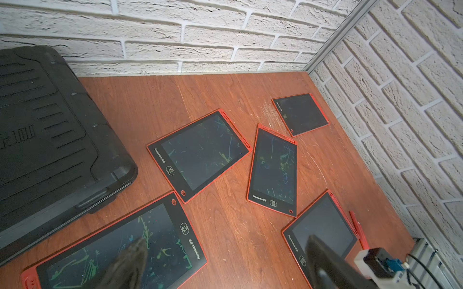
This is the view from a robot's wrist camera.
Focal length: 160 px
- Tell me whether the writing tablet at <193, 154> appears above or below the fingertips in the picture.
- Above.
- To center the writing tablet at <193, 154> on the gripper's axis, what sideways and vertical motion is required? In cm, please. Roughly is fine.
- Left: 8 centimetres, down: 10 centimetres.
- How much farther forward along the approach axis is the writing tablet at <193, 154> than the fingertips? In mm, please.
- 269 millimetres.
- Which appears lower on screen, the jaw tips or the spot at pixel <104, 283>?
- The spot at pixel <104, 283>.
